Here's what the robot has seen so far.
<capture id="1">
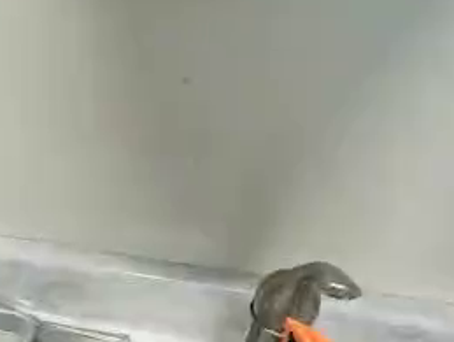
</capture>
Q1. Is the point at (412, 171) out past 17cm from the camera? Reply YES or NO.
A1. YES

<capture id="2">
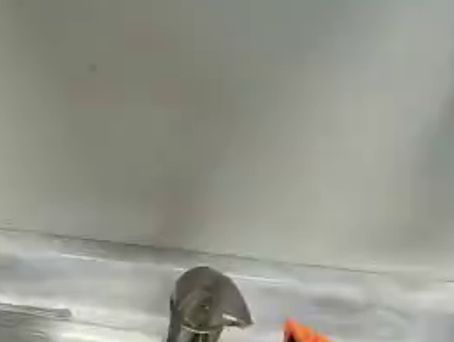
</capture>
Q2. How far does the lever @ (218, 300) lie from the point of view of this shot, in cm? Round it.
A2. 31cm

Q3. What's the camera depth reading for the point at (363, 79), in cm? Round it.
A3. 33cm

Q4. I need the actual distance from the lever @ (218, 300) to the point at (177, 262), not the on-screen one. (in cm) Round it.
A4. 14cm

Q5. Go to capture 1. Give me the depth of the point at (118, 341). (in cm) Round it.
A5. 47cm

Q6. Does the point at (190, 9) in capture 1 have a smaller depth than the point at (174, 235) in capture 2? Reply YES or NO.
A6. YES

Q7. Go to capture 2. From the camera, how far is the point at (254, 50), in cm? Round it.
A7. 31cm

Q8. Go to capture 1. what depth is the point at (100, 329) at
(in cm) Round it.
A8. 47cm

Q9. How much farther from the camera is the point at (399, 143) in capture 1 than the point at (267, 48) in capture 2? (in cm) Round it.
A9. 8cm

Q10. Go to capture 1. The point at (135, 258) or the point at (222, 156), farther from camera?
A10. the point at (135, 258)

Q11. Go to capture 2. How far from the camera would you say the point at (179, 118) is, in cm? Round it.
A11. 34cm

